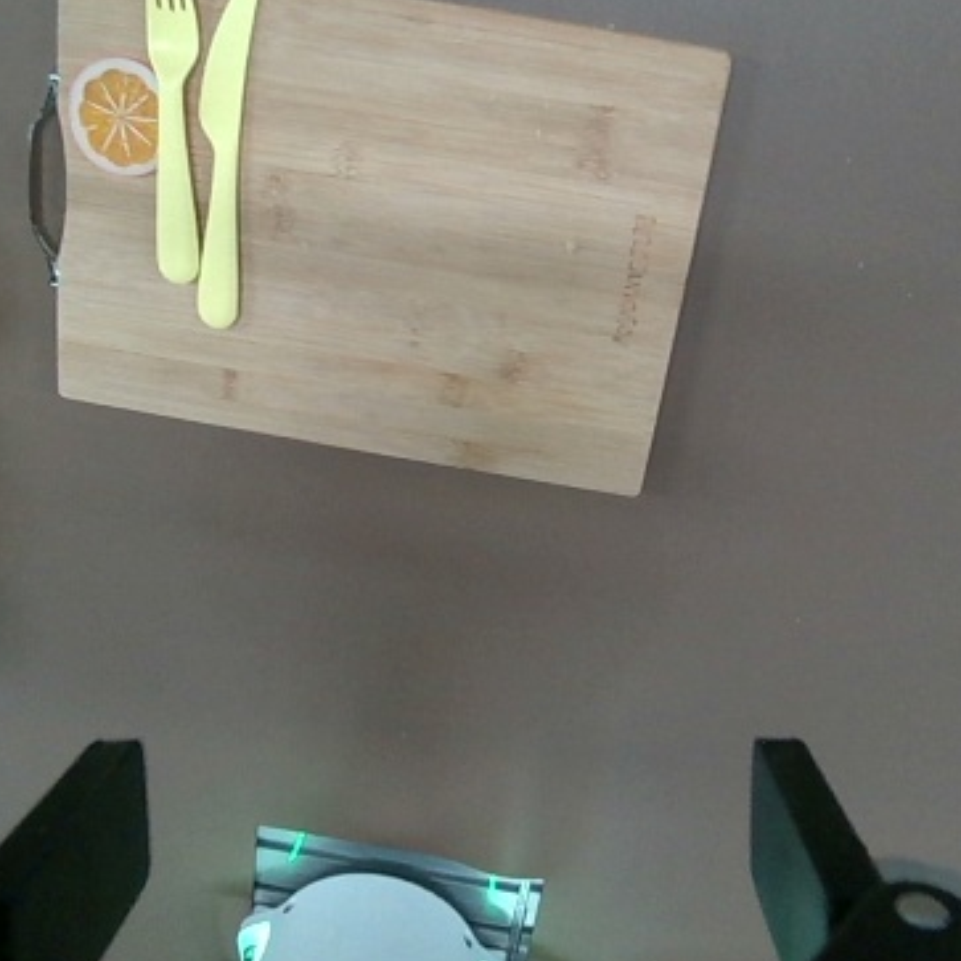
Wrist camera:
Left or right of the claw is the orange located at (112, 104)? left
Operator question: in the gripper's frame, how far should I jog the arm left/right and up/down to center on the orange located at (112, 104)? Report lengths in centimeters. 19.3 left; 16.6 up
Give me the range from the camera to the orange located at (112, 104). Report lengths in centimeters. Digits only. 51.1
